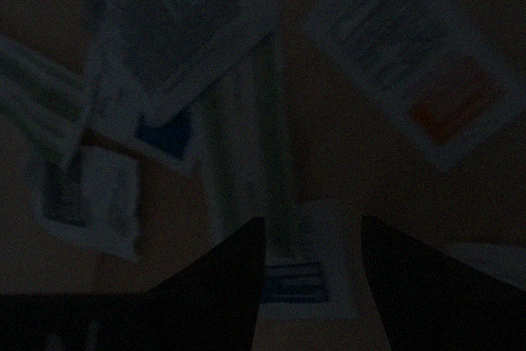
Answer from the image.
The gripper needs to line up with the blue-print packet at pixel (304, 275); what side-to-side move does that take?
4 mm left
